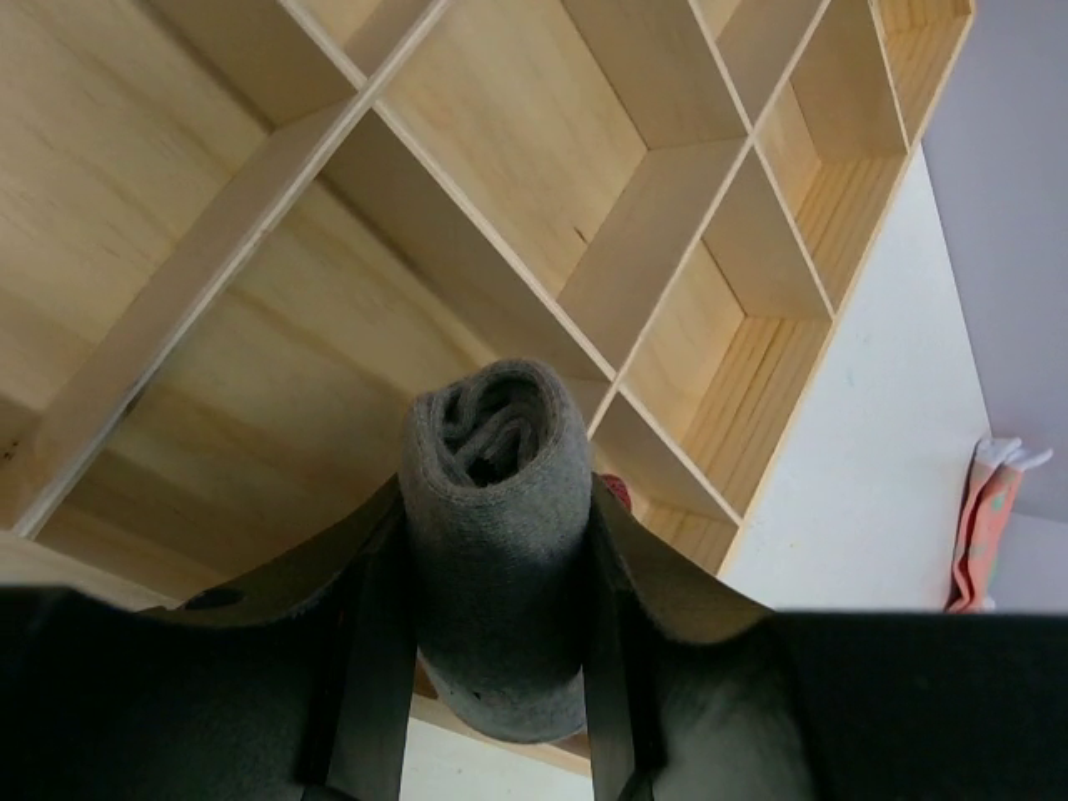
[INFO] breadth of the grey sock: 28 mm
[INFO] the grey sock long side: 73 mm
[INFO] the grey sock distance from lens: 118 mm
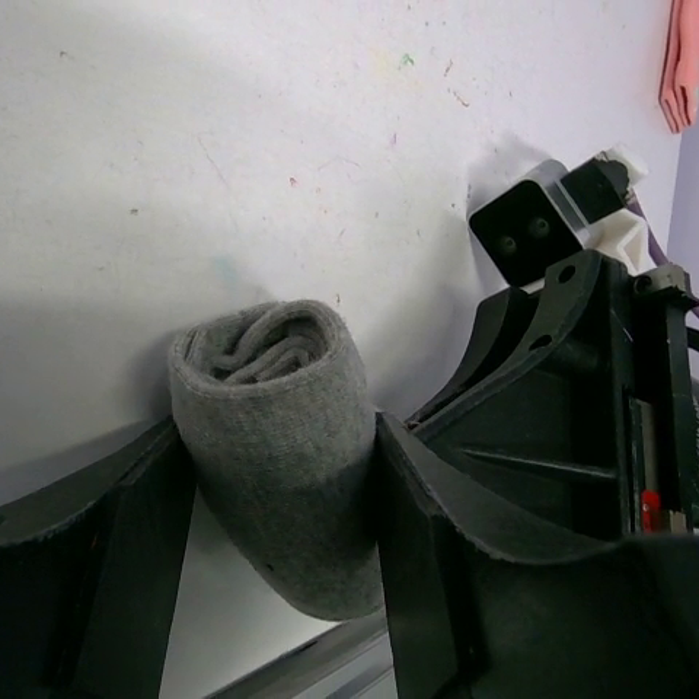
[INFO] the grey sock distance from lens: 114 mm
